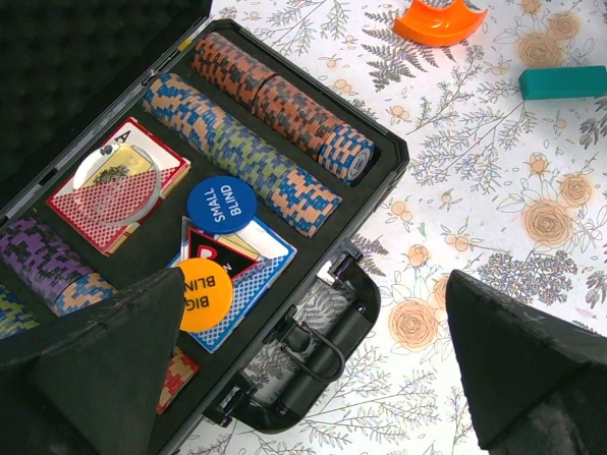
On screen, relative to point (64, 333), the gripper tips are higher.
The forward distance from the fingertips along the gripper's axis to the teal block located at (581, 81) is 27.3 centimeters.
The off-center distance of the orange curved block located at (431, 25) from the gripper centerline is 11.0 centimeters to the right.
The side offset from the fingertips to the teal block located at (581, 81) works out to 24.2 centimeters to the right.
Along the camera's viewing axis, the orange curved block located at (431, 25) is 41.6 centimeters out.
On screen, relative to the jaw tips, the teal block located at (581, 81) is higher.
